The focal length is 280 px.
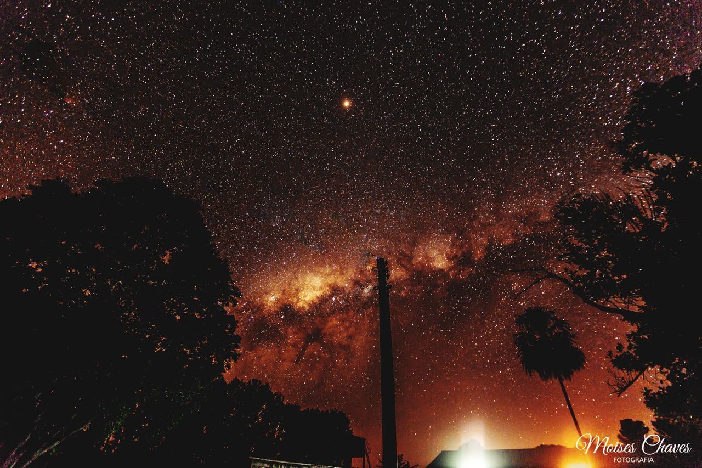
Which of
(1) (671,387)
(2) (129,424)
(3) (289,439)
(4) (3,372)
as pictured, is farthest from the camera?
(3) (289,439)

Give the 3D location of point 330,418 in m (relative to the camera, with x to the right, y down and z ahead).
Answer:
(-2.58, 23.85, 35.56)

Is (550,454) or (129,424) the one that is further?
(550,454)

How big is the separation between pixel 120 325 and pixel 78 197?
5355 mm

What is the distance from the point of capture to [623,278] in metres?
10.2

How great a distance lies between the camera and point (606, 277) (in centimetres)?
1063

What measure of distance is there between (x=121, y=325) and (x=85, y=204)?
504cm

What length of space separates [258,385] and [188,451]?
7701mm

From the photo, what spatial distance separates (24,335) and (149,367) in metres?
3.83

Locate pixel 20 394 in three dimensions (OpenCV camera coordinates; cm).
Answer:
(-1049, 508, 875)

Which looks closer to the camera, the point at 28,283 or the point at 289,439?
the point at 28,283

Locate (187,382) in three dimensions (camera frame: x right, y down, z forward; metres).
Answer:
(-6.99, 6.35, 11.77)

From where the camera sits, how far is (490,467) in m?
22.0

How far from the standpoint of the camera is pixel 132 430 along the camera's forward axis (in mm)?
11922

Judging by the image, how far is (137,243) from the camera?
11.9 m

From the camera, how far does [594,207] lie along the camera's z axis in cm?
1082

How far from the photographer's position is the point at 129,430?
11.9 meters

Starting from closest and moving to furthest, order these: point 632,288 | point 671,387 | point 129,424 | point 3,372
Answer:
point 3,372 → point 632,288 → point 129,424 → point 671,387

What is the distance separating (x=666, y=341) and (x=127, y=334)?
65.4 ft

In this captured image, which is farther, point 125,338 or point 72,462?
point 72,462

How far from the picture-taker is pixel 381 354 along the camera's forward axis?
7.24 meters

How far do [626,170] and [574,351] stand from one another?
20.4 metres

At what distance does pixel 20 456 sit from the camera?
351 inches
